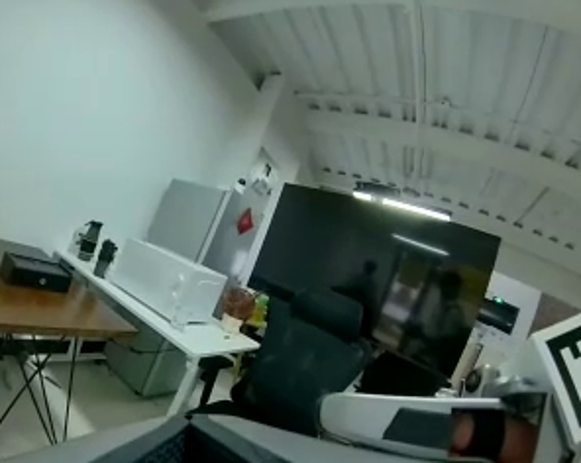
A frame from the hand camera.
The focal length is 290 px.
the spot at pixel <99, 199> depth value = 157 centimeters
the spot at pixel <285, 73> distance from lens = 276 centimeters
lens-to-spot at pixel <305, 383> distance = 127 centimeters
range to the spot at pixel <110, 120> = 153 centimeters
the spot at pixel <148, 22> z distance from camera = 158 centimeters
